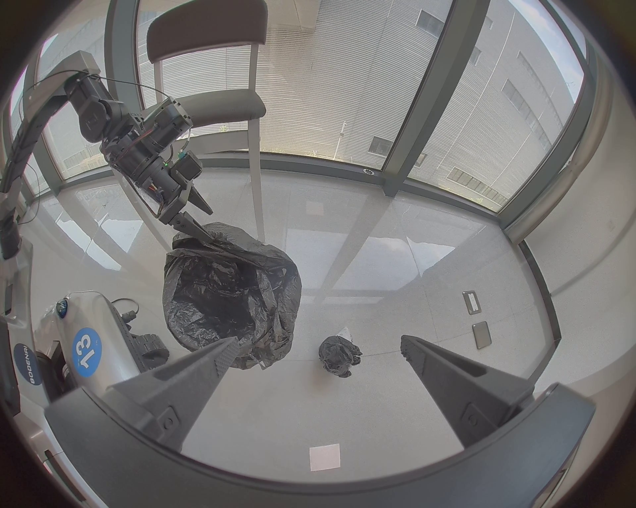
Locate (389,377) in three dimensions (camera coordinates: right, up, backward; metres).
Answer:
(0.220, -0.372, -0.423)

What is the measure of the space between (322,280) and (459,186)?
1.313 metres

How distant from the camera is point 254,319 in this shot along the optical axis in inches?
9.98

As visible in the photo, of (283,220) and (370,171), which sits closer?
(283,220)

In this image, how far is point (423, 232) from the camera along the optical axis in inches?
31.93

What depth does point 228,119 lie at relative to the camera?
9.39 inches

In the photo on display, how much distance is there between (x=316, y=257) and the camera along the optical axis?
618 millimetres

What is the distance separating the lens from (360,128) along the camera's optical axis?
2.495 feet

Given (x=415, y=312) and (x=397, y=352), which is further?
(x=415, y=312)

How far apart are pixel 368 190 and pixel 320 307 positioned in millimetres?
721

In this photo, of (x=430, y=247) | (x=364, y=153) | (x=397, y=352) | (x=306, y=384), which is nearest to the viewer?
(x=306, y=384)

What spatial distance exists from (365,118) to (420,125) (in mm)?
276

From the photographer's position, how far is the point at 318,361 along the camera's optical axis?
0.431 metres

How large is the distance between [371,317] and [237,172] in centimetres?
93.0

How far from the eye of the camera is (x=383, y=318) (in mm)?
527

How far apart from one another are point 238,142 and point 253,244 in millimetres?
234

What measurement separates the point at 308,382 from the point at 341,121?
1083 mm

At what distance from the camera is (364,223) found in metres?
0.761

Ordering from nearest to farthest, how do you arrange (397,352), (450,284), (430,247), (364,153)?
(397,352) < (450,284) < (430,247) < (364,153)

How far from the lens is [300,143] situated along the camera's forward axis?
0.832 meters

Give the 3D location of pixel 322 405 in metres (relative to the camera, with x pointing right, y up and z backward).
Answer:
(0.016, -0.405, -0.365)

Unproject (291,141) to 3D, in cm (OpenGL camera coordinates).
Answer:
(-13.5, 60.8, -81.9)
